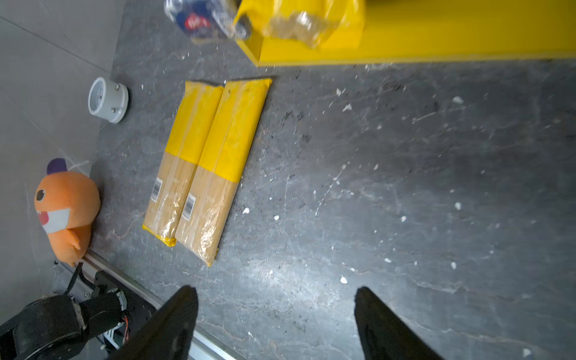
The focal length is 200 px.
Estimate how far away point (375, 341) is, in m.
0.077
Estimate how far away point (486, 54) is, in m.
0.204
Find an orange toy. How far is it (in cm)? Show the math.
Pixel: (65, 206)
Opposite edges: (53, 250), (75, 172)
Size in pixels = √((75 − 53)² + (250 − 172)²) = 81 px
True size ≈ 16.6 cm
Distance = focal length × true size / size in pixels = 200 × 16.6 / 81 = 41.0 cm
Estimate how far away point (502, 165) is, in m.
0.196
